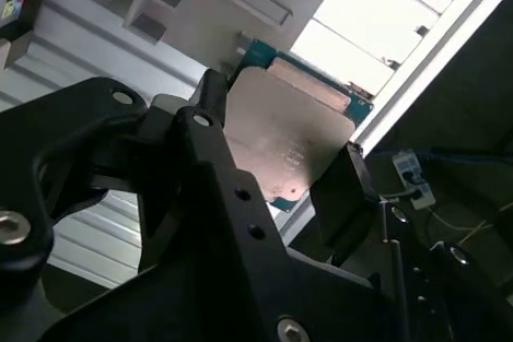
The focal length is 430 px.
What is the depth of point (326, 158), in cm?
14.6
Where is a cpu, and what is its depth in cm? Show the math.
Position in the image: (290, 126)
Endpoints: (228, 98), (332, 160)
Apparent size = √((332 - 228)² + (160 - 98)²) = 121 px
Actual size ≈ 4.1 cm
Distance = focal length × actual size / apparent size = 430 × 4.1 / 121 = 14.6 cm
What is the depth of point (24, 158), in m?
0.073
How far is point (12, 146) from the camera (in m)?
0.074
